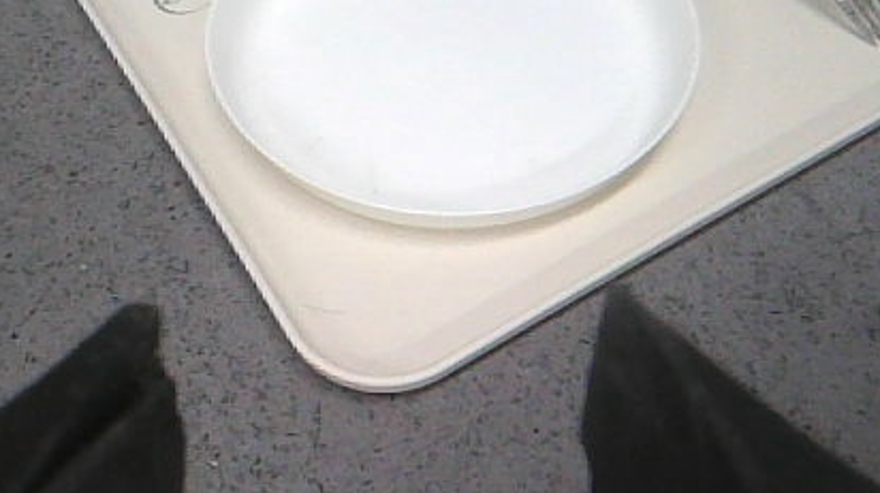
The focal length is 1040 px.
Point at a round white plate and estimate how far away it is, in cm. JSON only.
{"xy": [456, 50], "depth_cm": 40.4}
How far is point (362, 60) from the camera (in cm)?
40.2
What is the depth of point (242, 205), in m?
0.36
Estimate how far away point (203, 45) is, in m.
0.38
